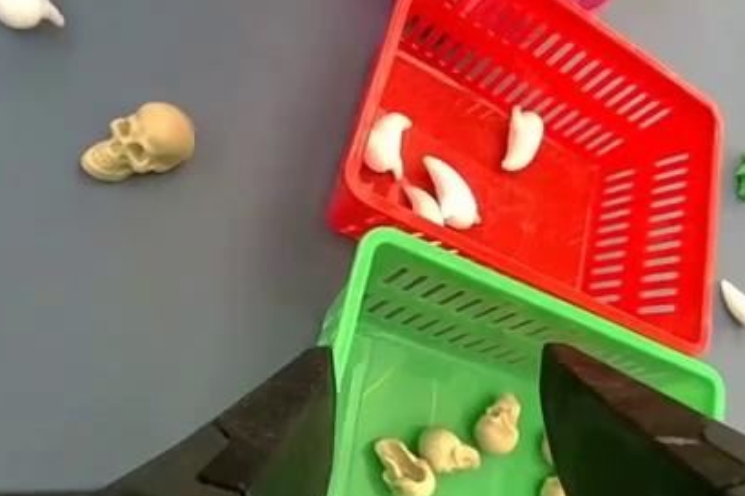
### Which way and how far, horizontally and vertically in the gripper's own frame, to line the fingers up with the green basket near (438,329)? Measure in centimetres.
Right: 0.9 centimetres, then down: 3.3 centimetres.

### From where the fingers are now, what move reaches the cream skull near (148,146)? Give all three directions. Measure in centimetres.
Left: 8.3 centimetres, then up: 3.3 centimetres, then forward: 8.7 centimetres.

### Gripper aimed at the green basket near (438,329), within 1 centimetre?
No.

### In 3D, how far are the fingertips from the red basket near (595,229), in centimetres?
Around 19.2 centimetres.

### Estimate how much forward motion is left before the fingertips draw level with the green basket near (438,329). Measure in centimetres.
Around 9.6 centimetres.

